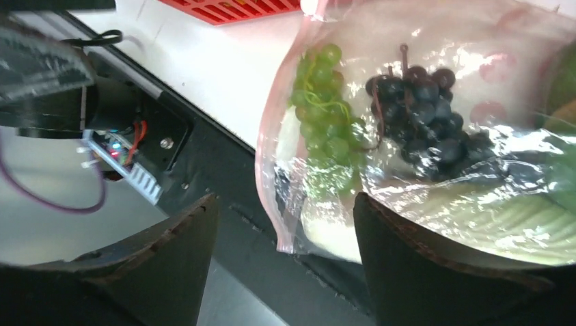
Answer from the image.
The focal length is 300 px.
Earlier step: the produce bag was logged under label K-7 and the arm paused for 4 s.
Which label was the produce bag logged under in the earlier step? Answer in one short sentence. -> The produce bag was logged under label K-7.
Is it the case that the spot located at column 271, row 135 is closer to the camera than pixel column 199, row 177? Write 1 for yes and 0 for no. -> 1
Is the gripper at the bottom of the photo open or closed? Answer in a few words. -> It is open.
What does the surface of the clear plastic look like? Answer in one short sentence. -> It is wrinkled and shiny, with bright reflections.
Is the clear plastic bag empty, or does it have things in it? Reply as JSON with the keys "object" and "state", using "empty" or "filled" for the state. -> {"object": "clear plastic bag", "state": "filled"}
